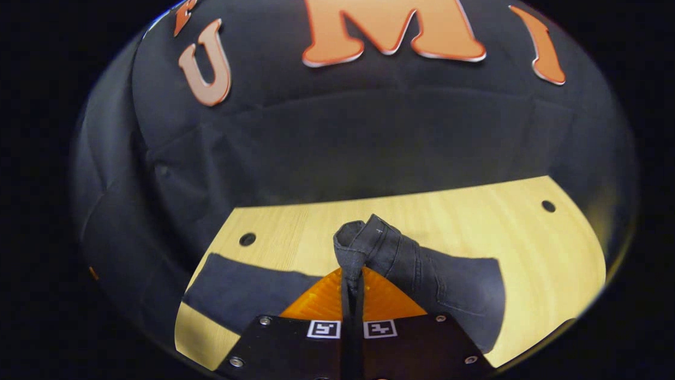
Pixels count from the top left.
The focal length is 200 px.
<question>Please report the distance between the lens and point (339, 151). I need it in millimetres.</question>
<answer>465 mm</answer>
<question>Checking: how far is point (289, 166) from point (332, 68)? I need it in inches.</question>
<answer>12 in</answer>
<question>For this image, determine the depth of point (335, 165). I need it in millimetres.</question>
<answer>498 mm</answer>
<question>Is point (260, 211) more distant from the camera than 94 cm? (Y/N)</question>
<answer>N</answer>
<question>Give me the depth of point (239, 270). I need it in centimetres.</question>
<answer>37 cm</answer>
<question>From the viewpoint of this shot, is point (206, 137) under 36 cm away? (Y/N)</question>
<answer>N</answer>
